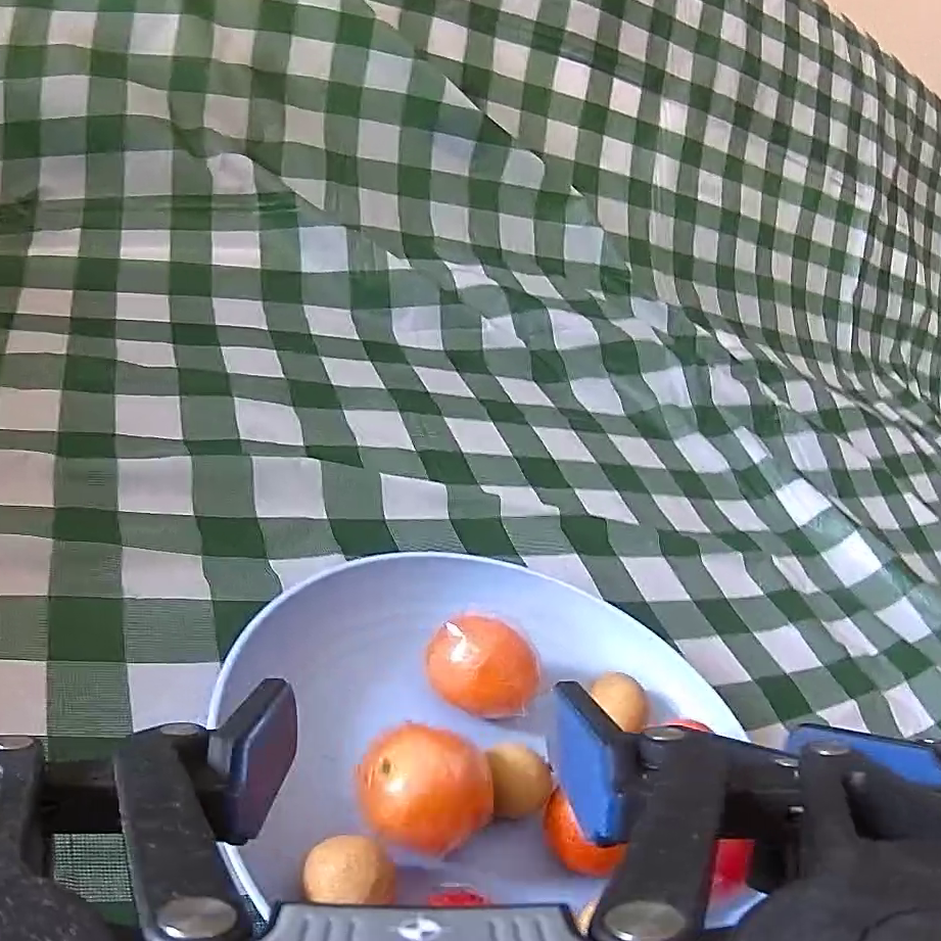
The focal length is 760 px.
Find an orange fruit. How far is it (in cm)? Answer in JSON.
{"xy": [424, 785], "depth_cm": 20.2}
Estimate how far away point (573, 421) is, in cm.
49.6
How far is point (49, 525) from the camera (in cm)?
27.8
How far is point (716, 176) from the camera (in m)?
0.673
